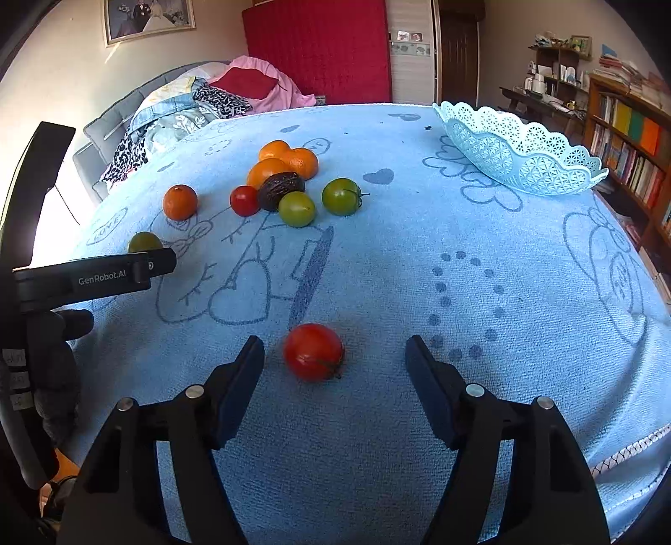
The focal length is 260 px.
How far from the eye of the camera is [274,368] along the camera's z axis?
12.1cm

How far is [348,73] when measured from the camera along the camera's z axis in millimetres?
2325

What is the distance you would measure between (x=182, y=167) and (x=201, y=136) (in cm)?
20.2

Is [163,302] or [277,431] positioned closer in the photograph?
[277,431]

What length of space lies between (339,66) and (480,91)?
3188mm

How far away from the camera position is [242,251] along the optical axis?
0.18 m

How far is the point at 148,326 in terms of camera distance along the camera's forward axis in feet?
0.47

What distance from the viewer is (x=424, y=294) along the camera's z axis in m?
0.14

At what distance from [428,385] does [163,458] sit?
0.429ft

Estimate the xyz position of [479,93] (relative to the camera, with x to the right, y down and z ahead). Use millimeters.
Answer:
(2876, -3556, 3490)

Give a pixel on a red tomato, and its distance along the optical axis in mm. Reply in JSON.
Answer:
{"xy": [314, 351], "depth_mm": 106}

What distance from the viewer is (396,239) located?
0.578 ft

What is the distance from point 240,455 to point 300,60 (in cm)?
348.7

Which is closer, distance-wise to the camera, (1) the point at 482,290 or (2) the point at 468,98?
(1) the point at 482,290

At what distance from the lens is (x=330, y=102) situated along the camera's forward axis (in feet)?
8.56

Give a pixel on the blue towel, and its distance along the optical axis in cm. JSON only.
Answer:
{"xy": [420, 273], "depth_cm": 15.3}

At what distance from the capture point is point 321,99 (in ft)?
8.32

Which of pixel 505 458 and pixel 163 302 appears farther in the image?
pixel 163 302

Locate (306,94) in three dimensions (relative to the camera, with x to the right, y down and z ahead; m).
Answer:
(-0.316, -2.214, 2.595)

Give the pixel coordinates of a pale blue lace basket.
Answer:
[519,154]
